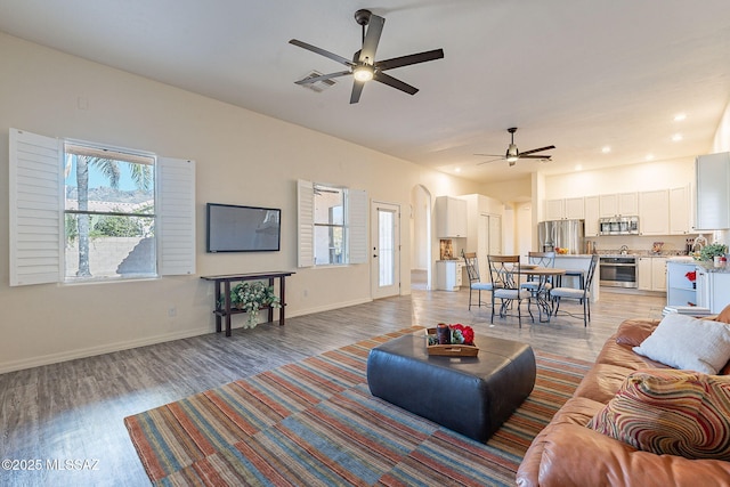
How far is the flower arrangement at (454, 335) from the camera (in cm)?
238.5
